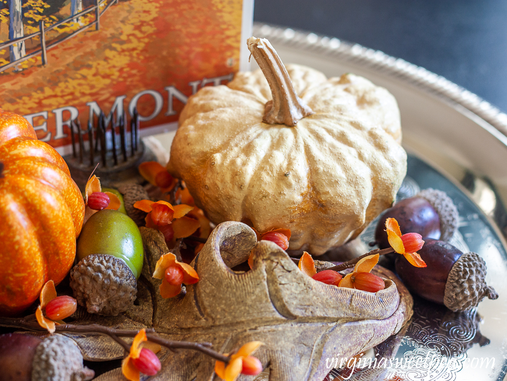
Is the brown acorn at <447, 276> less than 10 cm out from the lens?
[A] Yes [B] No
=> B
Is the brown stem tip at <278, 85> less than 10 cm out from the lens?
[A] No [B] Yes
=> A
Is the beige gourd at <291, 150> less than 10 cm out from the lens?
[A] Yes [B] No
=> B
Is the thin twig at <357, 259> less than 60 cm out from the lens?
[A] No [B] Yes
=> B
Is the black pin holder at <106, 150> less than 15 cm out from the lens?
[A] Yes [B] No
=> B
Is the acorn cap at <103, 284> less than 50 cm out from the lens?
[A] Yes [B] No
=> A
